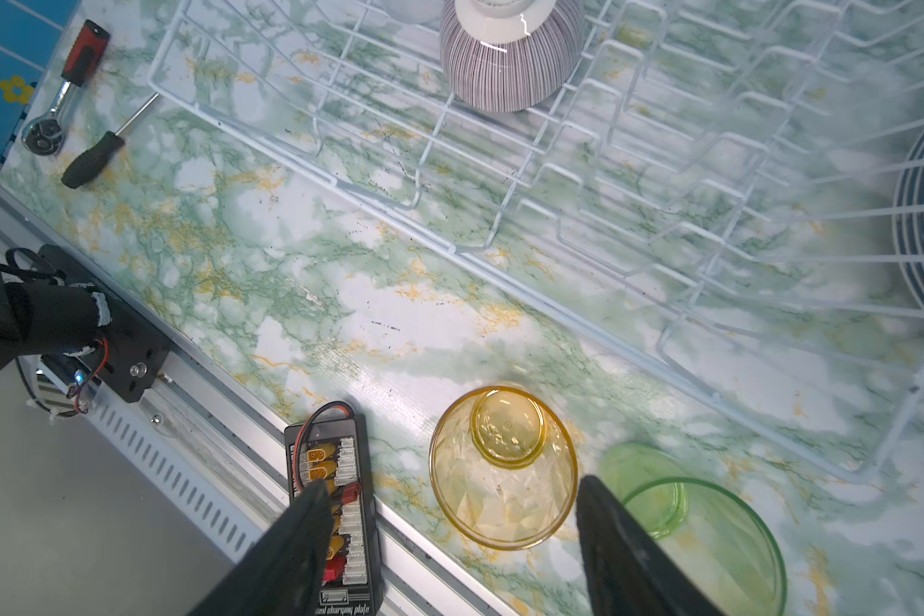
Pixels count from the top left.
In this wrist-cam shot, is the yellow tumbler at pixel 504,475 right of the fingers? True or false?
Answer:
true
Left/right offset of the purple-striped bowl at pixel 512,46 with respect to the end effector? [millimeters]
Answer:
43 millimeters right
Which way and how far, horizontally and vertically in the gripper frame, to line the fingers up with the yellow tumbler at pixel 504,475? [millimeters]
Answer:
44 millimeters right and 166 millimeters down
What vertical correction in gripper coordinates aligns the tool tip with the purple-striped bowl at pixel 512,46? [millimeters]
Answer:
116 millimeters up
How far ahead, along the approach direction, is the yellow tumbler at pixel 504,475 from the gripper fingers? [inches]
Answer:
5.2 inches
